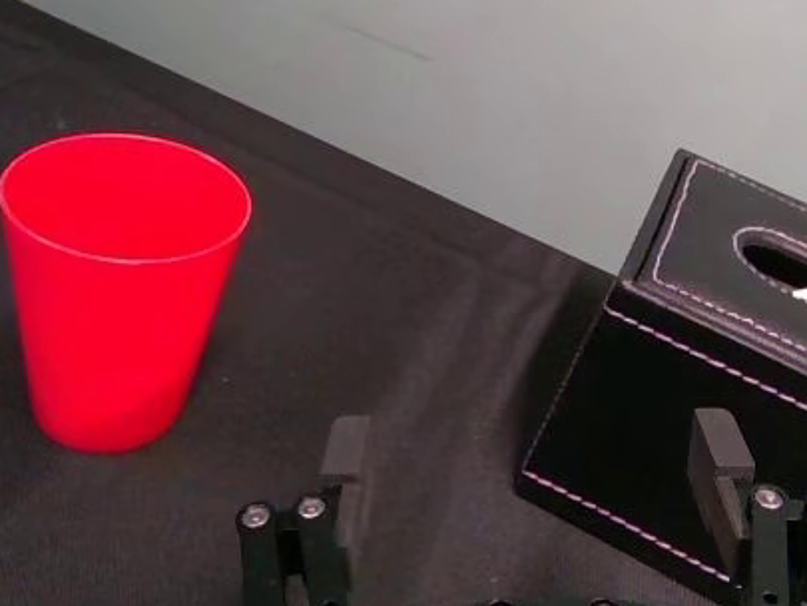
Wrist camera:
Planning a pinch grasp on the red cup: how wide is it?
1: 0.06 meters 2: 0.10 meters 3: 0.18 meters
1
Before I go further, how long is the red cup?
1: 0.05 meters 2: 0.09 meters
2
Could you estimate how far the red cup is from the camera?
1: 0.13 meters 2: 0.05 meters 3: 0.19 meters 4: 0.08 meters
3
